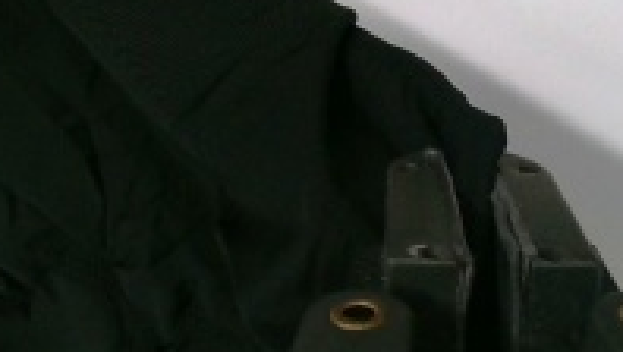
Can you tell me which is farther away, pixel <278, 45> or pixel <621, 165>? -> Pixel <621, 165>
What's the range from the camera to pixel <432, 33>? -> 11.2 inches
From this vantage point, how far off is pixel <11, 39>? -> 8.5 inches
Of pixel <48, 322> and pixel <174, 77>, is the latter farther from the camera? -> Nope
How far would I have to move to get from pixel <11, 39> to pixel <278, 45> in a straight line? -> 3.7 inches
